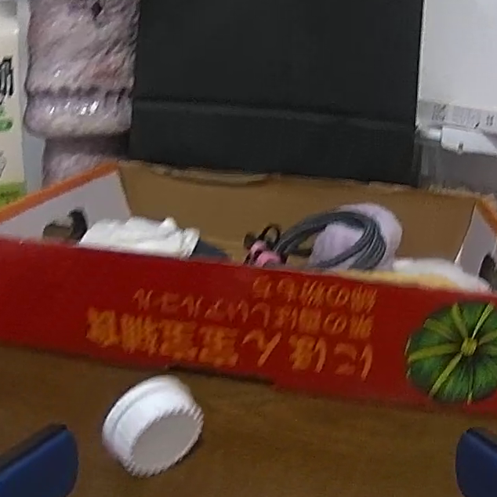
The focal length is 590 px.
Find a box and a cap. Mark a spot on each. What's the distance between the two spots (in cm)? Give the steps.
Box: at (343, 335), depth ≈ 28.4 cm
Cap: at (151, 426), depth ≈ 22.3 cm
Difference in the image plane ≈ 8.9 cm
Depth difference = 28.4 - 22.3 = 6.1 cm
Distance = √(difference in the image plane² + depth difference²) = √(8.9² + 6.1²) = 10.8 cm
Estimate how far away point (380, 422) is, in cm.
28.4
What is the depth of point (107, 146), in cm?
53.7
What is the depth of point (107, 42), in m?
0.490
